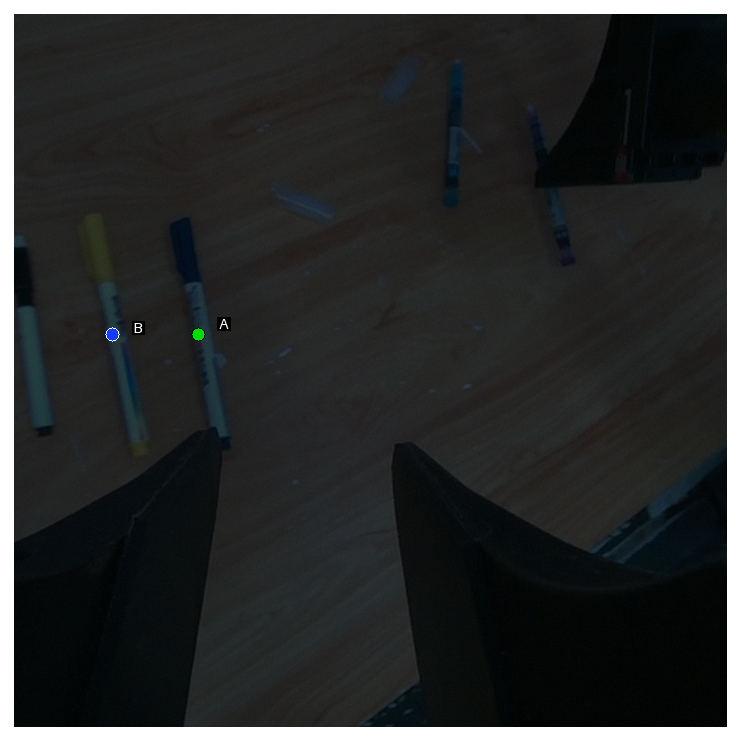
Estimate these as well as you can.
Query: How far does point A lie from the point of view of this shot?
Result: about 13.2 inches
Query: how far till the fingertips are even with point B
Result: about 5.6 inches
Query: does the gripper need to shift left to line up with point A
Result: yep
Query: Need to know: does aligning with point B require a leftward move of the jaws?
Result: yep
